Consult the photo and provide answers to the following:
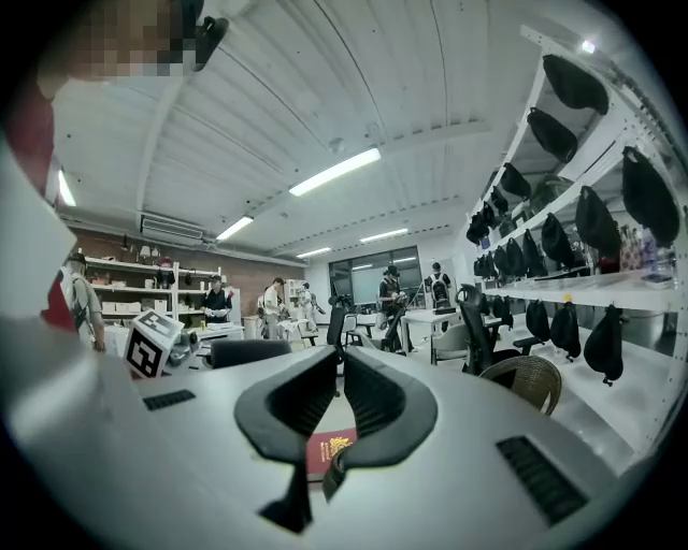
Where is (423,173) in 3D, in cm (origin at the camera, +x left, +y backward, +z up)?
(-130.4, -226.3, 154.1)

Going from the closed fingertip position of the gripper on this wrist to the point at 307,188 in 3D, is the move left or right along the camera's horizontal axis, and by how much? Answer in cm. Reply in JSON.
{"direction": "left", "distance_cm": 43.1}

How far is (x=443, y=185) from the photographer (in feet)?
8.319

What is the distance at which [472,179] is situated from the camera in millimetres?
2277

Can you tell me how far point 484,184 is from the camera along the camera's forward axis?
2.339 metres

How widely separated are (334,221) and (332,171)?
2.153 meters

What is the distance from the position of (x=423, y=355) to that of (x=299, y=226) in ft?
12.299

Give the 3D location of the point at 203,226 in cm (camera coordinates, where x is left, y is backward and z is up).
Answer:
(318.3, -297.8, 96.0)

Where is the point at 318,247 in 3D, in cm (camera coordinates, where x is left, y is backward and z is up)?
(69.8, -462.7, 59.3)

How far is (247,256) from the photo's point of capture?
420.4 cm

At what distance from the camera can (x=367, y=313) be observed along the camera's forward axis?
4.519 m

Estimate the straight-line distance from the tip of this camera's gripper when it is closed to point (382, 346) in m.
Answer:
1.851

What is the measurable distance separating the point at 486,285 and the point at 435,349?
3.128ft

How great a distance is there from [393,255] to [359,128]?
3446 millimetres

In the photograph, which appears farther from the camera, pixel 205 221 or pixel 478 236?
pixel 205 221

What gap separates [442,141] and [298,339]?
4.274 m

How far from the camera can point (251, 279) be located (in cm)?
434.0

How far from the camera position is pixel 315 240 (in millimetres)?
4483

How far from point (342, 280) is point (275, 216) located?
244.6 centimetres

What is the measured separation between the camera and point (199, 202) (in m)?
2.213

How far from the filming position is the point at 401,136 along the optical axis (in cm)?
158.5

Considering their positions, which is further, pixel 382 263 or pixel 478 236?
pixel 382 263

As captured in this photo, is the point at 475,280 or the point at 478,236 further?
the point at 475,280

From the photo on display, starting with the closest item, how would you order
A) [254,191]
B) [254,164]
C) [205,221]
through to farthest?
[254,164] < [254,191] < [205,221]

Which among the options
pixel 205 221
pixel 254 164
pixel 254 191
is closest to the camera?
pixel 254 164

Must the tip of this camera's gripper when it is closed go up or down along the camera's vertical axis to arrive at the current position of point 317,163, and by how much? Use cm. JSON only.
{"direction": "up", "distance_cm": 146.5}

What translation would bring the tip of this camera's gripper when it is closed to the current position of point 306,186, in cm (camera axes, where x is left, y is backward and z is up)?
(43.9, -175.6, 106.7)
